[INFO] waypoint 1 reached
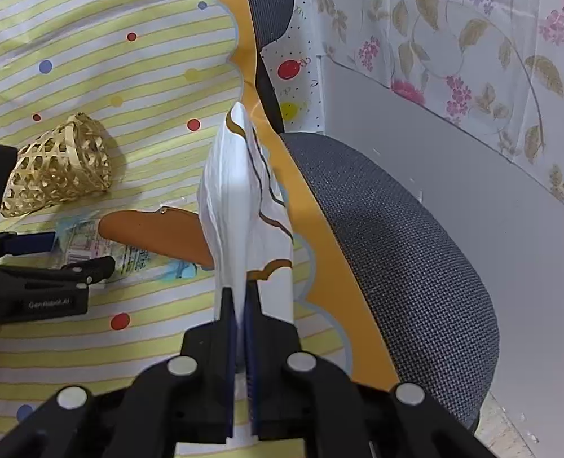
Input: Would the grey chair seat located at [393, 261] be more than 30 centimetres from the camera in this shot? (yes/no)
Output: No.
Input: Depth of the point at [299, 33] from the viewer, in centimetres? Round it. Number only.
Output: 61
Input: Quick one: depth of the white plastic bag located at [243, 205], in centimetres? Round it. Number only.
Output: 13
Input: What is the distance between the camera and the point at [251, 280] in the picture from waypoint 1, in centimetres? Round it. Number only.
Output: 12
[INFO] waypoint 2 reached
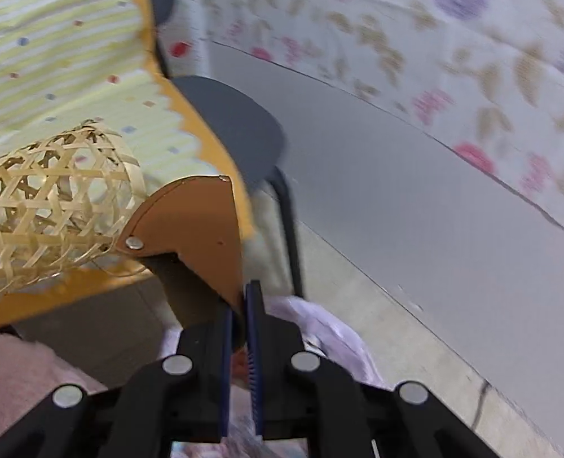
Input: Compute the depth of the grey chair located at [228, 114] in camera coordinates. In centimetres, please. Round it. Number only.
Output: 41
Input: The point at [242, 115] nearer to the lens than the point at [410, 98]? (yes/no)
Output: Yes.
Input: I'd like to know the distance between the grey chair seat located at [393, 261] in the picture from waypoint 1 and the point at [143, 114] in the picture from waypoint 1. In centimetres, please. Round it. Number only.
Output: 30
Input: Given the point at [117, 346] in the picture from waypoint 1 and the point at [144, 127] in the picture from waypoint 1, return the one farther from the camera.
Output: point at [144, 127] in the picture from waypoint 1
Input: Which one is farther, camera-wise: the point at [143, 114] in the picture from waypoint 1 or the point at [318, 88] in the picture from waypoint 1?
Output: point at [318, 88] in the picture from waypoint 1
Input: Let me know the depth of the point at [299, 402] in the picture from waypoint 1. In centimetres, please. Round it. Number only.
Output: 7
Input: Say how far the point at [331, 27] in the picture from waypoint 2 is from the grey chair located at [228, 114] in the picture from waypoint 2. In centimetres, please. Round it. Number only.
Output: 28
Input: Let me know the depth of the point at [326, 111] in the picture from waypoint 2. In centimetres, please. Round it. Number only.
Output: 65
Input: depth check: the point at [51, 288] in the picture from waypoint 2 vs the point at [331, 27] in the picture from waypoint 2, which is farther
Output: point at [331, 27] in the picture from waypoint 2
